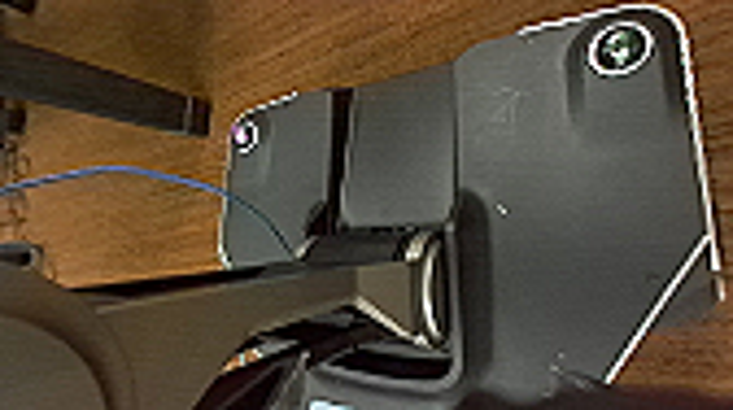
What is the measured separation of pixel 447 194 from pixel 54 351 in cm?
43.4

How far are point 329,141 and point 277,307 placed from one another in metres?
0.378

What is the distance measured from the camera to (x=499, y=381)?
413 mm

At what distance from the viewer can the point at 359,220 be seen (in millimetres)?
574

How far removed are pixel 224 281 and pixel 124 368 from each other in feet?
0.502

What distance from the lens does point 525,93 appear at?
44.9 cm

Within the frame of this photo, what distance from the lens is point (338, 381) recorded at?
495 mm

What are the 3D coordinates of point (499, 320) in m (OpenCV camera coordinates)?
(0.143, 0.124, 0.421)

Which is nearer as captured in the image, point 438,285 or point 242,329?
point 242,329

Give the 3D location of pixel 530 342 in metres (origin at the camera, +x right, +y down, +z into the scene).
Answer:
(0.169, 0.142, 0.406)

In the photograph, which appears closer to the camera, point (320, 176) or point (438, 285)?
point (438, 285)

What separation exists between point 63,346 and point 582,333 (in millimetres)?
413

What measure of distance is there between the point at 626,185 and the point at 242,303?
1.234ft

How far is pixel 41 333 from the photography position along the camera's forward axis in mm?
129

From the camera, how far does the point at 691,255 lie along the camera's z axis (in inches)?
13.84

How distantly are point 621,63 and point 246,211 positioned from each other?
54.7 centimetres

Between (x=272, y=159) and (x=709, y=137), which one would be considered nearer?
(x=709, y=137)

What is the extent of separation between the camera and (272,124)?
0.659m

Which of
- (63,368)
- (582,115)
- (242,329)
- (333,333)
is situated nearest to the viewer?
(63,368)

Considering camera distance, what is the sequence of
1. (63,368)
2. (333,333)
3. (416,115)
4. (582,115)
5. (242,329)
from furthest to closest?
(416,115) > (582,115) > (333,333) > (242,329) > (63,368)

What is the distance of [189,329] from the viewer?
0.630ft

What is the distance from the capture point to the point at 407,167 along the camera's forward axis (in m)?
0.554

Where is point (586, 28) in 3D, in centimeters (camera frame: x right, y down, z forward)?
(23.7, -19.0, 42.2)
